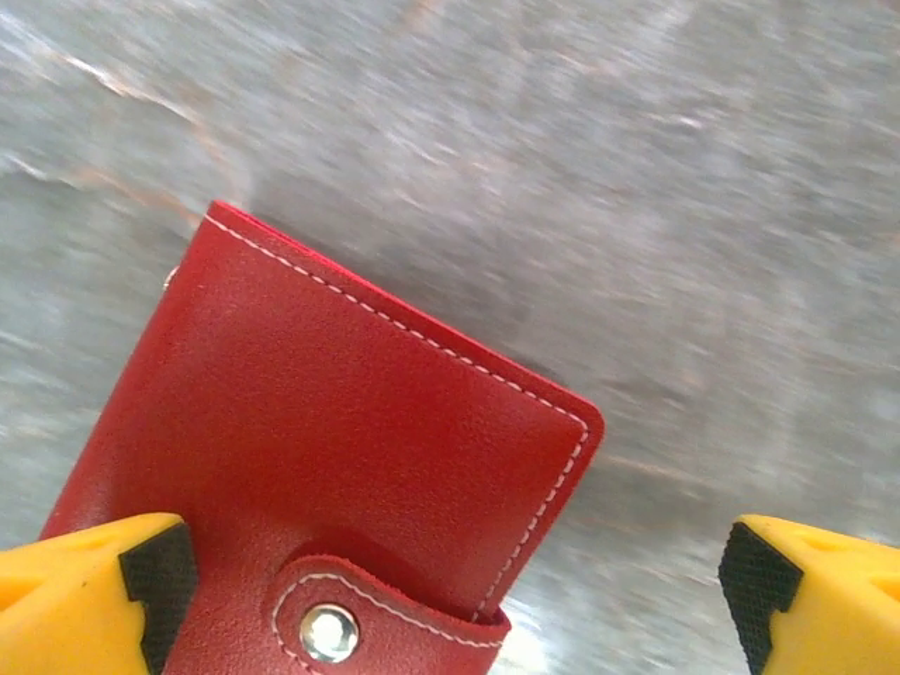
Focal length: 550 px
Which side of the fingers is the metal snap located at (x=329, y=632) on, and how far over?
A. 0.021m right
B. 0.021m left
B

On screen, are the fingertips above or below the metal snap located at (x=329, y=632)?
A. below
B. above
B

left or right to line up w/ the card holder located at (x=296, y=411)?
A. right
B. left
B

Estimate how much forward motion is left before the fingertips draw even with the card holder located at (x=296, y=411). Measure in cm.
0.6cm

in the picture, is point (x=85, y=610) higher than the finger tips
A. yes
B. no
B

